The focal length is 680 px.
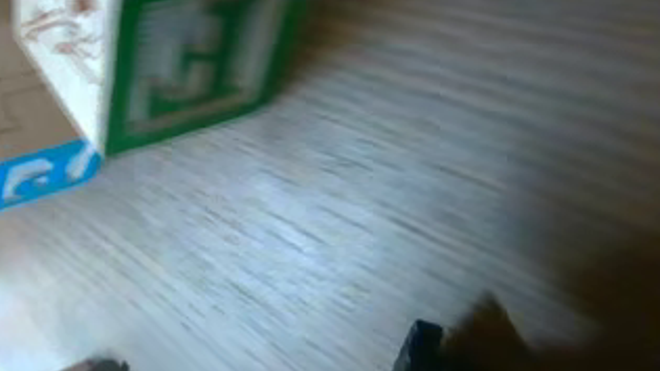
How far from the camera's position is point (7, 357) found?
361 mm

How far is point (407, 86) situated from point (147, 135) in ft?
0.127

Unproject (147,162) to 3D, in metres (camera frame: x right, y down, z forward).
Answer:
(-0.042, -0.005, 0.152)

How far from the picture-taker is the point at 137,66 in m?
0.088

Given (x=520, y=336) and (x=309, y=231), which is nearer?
(x=520, y=336)

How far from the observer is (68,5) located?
0.288 feet

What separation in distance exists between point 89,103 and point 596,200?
65 millimetres

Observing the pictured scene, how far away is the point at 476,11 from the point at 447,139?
0.016 metres

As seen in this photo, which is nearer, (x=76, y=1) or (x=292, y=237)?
(x=76, y=1)

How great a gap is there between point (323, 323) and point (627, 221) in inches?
2.33

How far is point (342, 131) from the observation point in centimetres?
10.1

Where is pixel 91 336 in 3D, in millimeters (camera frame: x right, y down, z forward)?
(-82, 52, 226)

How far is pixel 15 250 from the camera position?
273mm

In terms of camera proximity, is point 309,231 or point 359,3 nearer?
point 359,3

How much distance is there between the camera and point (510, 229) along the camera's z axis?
8.5cm

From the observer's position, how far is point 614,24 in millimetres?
68

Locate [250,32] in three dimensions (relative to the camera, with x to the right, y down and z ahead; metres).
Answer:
(-0.012, -0.022, 0.096)

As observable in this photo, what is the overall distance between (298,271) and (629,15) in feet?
0.231

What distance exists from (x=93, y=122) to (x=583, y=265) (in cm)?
6.5

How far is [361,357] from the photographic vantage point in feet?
0.378

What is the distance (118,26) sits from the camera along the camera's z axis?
0.267 ft
